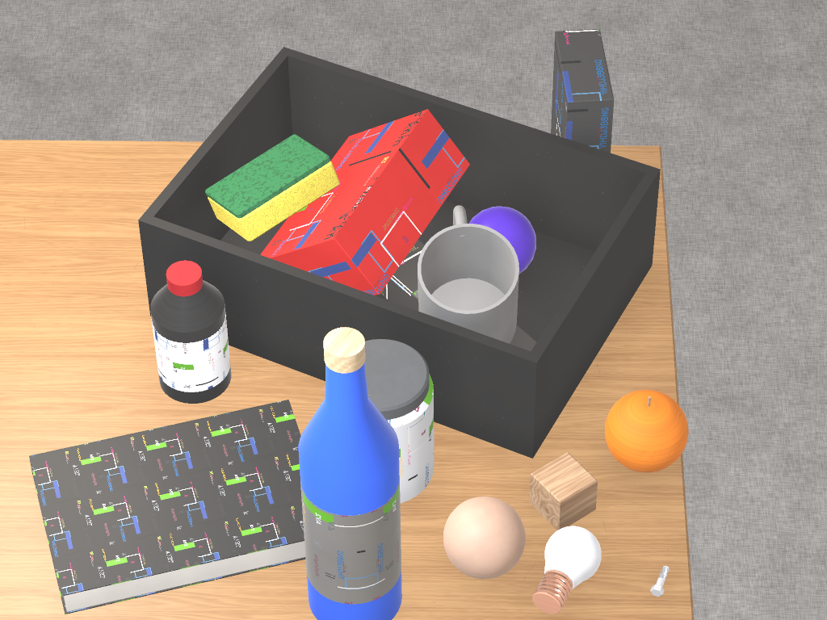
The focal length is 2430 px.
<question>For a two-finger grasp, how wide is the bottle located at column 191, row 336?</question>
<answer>0.06 meters</answer>
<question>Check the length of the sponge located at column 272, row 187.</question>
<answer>0.11 meters</answer>
